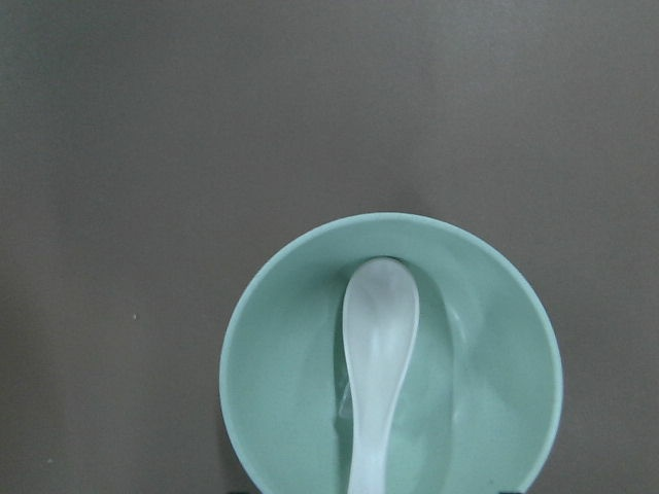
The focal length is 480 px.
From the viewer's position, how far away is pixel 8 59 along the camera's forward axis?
0.860 ft

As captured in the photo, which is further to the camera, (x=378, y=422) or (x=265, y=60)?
(x=265, y=60)

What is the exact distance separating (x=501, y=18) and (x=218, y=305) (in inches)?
8.02

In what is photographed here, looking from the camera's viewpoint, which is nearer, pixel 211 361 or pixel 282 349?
pixel 282 349

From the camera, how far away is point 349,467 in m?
0.224

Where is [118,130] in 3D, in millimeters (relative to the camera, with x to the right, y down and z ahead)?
(-113, -62, 255)

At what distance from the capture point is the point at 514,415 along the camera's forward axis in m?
0.193

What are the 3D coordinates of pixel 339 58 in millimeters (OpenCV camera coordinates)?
(4, -96, 244)

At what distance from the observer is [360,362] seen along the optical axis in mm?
226

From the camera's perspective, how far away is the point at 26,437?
25.6 cm

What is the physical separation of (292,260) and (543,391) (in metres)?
0.110

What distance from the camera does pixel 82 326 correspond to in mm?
254

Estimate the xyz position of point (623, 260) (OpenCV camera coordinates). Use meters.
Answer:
(0.141, 0.007, 0.229)

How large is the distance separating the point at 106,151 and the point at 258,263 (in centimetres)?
10.3

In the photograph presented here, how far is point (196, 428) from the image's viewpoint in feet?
0.810

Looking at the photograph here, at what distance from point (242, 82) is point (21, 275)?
0.159m

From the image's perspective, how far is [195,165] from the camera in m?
0.250

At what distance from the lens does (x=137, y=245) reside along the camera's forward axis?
25.2cm

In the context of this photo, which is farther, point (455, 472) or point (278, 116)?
point (278, 116)

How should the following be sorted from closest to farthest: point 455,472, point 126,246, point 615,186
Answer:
point 455,472, point 615,186, point 126,246

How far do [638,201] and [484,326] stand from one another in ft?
0.331

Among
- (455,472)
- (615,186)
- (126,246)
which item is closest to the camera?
(455,472)

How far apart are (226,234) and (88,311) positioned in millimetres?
86
